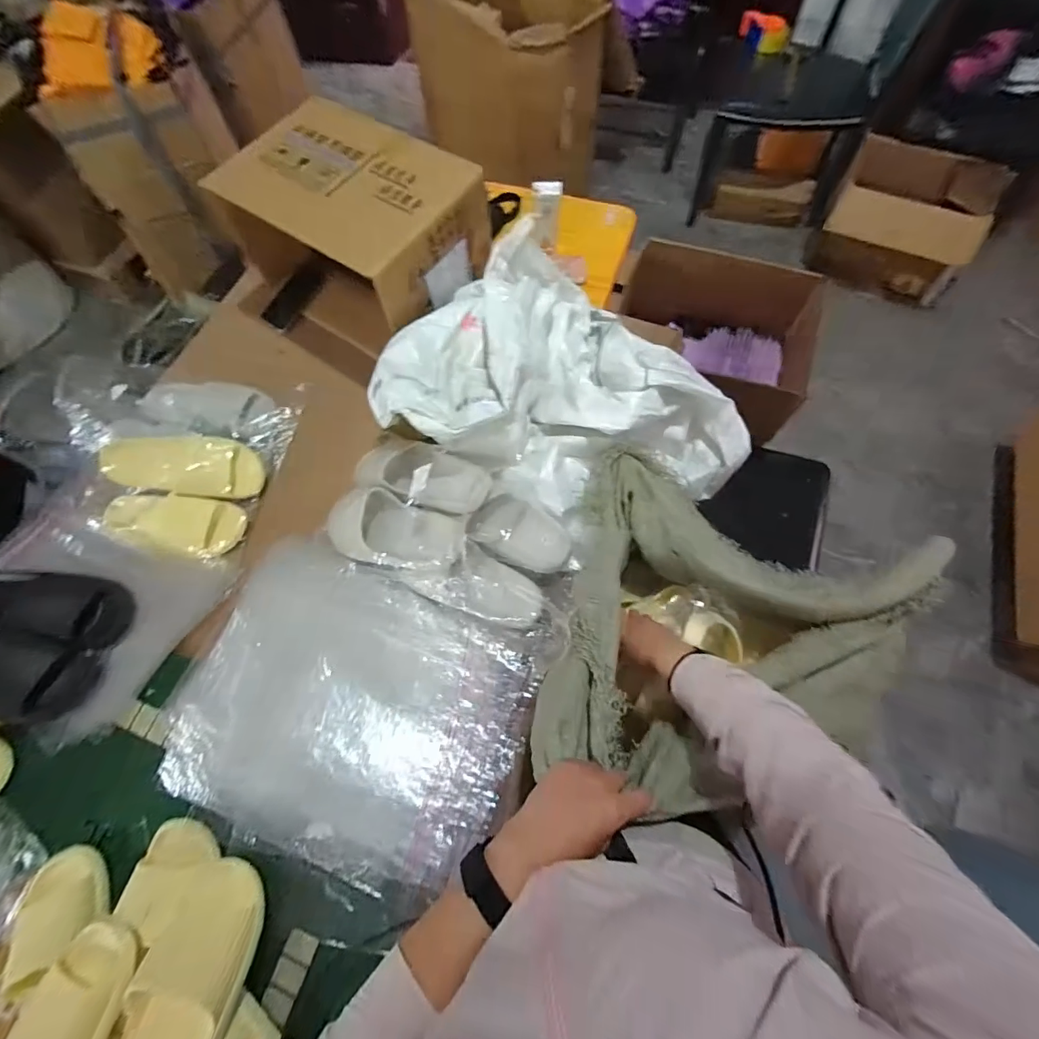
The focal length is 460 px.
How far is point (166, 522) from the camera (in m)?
0.768
